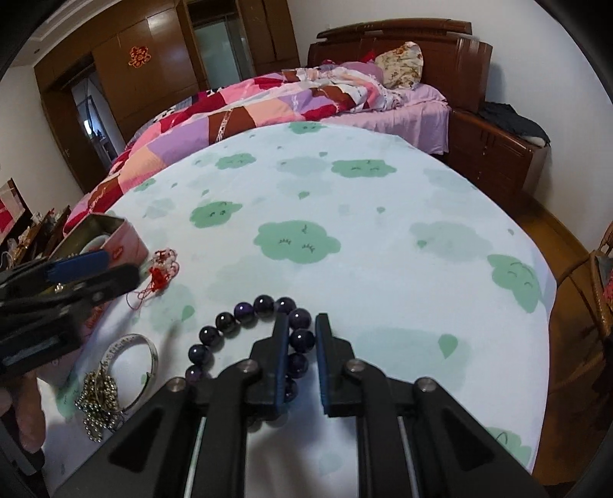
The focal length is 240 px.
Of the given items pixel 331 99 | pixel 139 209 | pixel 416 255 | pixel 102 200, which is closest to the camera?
pixel 416 255

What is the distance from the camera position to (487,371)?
0.085m

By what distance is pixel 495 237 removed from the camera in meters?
0.138

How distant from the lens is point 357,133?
29.9cm

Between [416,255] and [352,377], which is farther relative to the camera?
[416,255]

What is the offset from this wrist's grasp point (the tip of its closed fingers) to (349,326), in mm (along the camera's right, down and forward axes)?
(28, 1, 1)

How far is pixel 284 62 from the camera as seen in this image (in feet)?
7.820

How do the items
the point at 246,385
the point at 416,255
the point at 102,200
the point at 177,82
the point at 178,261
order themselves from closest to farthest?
1. the point at 246,385
2. the point at 416,255
3. the point at 178,261
4. the point at 102,200
5. the point at 177,82

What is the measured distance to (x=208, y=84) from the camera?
2088mm

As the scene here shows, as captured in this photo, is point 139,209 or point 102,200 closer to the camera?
point 139,209

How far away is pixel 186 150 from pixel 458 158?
4.398ft

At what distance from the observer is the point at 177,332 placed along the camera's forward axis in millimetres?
149

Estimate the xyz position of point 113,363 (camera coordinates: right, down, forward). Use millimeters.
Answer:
(-155, 85, 135)

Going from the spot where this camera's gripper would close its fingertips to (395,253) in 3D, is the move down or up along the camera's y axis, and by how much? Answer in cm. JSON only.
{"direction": "up", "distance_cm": 4.2}

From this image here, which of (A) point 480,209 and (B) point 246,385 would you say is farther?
(A) point 480,209

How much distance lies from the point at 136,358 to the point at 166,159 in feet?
2.585

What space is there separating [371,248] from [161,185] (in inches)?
13.53

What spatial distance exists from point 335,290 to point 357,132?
265 mm

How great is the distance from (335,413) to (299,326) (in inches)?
2.54

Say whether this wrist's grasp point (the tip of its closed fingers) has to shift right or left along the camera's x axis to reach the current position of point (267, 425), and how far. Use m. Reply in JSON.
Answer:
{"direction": "left", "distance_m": 0.018}

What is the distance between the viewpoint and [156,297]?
0.176 meters

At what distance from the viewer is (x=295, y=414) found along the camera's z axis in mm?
102

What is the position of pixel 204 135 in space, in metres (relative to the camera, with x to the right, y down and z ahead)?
(-0.347, -0.460, 0.715)

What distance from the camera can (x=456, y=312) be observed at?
0.114 metres

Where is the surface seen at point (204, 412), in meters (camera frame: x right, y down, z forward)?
(-0.033, 0.053, 0.065)

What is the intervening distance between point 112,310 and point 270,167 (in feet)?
0.805

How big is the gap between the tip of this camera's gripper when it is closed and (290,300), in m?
0.019
